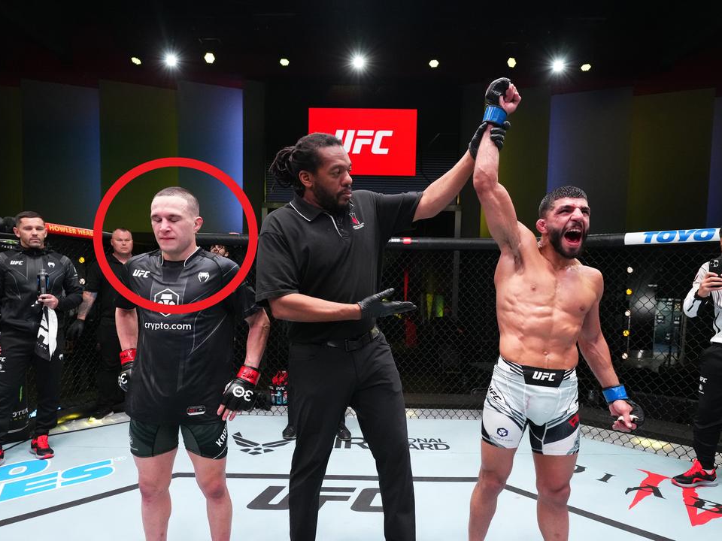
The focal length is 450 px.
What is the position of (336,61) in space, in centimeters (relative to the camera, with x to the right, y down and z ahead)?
(-37, -319, 686)

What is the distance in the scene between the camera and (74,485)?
9.95ft

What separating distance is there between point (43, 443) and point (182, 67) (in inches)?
226

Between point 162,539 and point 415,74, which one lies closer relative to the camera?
point 162,539

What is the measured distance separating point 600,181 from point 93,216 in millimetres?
7992

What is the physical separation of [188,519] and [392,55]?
6.45 m

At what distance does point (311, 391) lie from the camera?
5.69 feet

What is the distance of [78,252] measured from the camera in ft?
16.3

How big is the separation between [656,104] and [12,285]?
842 centimetres

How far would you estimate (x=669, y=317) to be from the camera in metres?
5.82

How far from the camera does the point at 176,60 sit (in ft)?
22.3

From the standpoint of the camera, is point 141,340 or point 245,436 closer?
point 141,340

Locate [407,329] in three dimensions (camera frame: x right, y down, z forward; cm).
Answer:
(70, 89, 677)

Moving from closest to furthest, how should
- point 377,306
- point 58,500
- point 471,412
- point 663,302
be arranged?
point 377,306 → point 58,500 → point 471,412 → point 663,302

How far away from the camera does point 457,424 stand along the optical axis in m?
4.51

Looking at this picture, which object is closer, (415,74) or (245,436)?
(245,436)

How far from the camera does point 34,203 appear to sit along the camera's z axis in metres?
6.75

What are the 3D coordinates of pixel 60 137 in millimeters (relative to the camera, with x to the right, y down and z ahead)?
(-4595, -2040, 6872)

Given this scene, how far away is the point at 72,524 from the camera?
2.56 m

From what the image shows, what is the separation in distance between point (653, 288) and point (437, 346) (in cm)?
308

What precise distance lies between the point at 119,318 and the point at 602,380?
2358 mm

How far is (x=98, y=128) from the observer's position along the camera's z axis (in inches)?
280

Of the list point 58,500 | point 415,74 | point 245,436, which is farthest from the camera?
point 415,74
